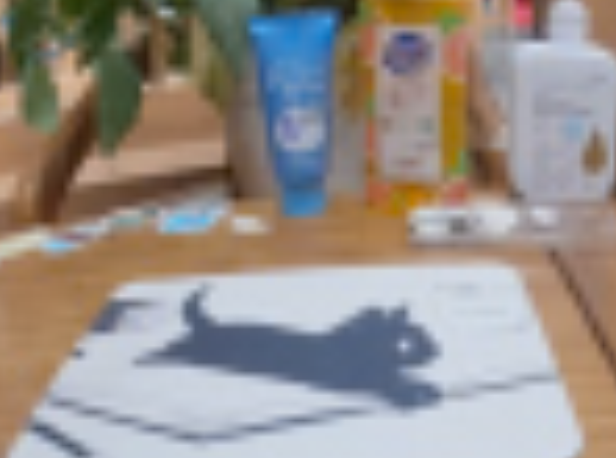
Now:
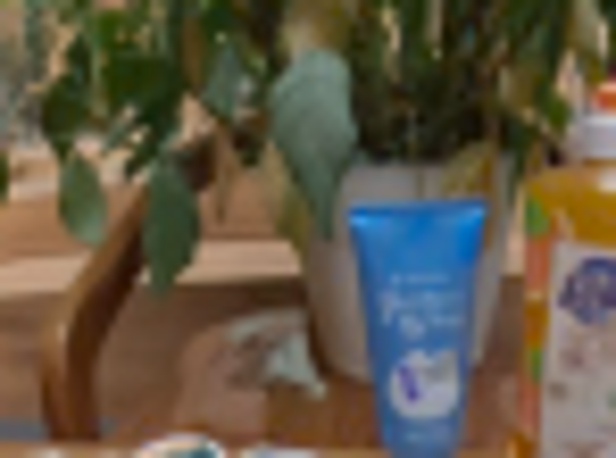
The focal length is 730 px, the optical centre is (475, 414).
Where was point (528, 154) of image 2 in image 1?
hidden
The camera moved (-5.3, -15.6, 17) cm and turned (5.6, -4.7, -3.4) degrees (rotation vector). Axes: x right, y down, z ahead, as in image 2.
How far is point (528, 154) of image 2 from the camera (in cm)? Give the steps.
In image 1: hidden, so can't triangulate
Depth ~ 81.4 cm
